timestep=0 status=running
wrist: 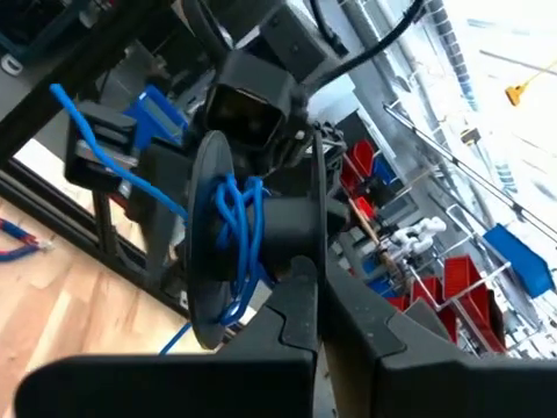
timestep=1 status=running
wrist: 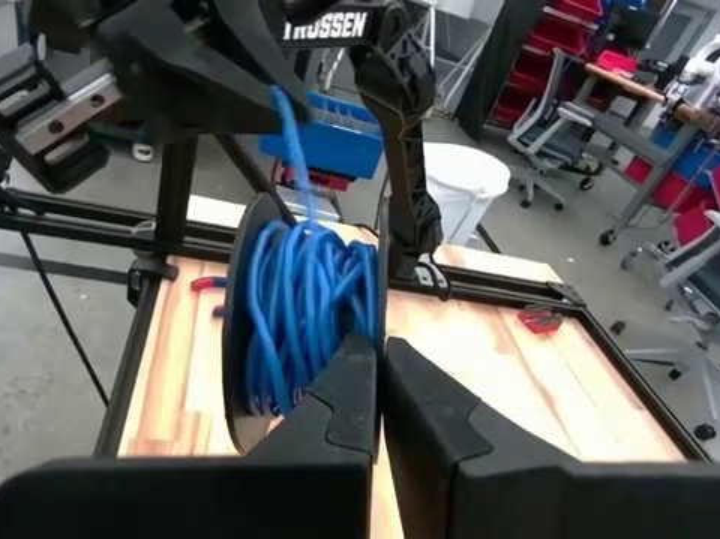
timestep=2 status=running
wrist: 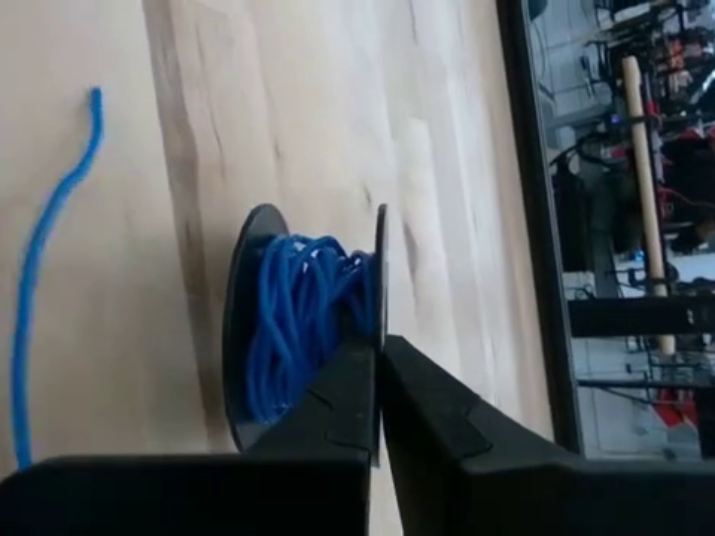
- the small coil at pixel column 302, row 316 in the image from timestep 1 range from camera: 0.1 m
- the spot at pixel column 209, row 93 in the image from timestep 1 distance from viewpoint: 0.2 m
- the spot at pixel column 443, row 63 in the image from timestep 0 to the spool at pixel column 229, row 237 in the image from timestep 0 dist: 5.0 m
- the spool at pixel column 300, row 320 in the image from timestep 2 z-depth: 0.1 m
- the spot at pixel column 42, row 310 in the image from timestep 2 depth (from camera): 0.1 m
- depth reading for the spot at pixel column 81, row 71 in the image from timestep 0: 0.5 m
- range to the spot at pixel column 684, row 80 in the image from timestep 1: 3.1 m
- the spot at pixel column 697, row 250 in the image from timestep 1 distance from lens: 2.0 m
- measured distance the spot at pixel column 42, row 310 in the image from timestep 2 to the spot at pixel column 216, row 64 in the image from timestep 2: 0.1 m
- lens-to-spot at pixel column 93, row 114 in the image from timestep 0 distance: 0.2 m
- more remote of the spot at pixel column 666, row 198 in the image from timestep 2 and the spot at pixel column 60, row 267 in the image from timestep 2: the spot at pixel column 666, row 198 in the image from timestep 2
